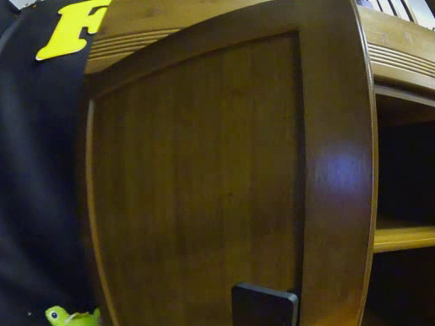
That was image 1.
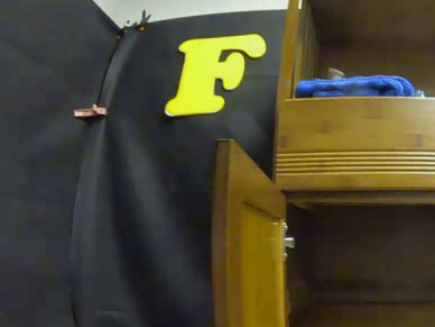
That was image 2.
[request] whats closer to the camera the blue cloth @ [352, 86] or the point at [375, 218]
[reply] The blue cloth @ [352, 86]
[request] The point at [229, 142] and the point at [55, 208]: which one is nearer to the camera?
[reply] The point at [229, 142]
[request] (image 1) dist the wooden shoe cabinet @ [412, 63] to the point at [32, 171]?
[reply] 92.4cm
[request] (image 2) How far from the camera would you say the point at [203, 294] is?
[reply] 93.1cm
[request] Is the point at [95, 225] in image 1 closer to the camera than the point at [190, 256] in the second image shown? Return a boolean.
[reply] True
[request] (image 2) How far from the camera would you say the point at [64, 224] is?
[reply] 97.6cm
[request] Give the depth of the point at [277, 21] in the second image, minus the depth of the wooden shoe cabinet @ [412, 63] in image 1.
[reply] 85.3cm
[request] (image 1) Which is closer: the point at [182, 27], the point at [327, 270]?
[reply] The point at [327, 270]
